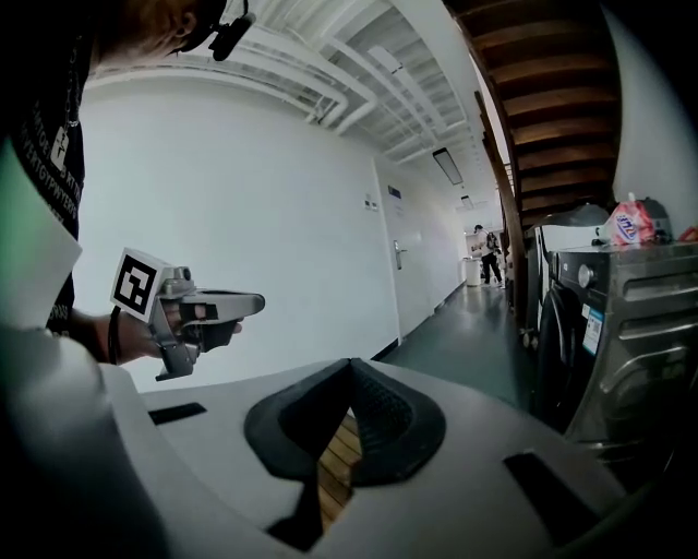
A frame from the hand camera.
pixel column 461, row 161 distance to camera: 7.2 ft
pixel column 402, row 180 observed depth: 6.9 ft
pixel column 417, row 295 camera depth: 6.8 ft
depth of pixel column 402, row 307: 6.0 ft
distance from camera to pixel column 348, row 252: 4.3 ft
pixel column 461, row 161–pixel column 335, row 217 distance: 9.2 ft
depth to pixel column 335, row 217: 4.0 ft
